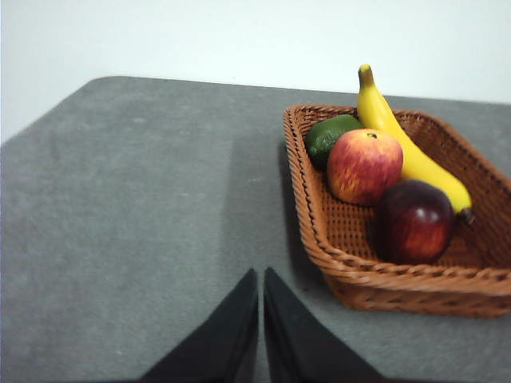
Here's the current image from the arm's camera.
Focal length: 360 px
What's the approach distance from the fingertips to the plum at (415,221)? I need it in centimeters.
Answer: 13.5 centimeters.
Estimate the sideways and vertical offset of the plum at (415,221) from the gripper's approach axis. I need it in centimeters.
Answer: Right 11.1 centimeters, down 4.2 centimeters.
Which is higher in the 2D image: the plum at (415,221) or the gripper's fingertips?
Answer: The plum at (415,221).
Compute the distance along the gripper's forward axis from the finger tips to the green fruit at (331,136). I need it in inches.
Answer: 10.9 inches.
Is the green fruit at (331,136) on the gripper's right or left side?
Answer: Right.
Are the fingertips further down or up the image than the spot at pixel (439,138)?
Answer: Down.
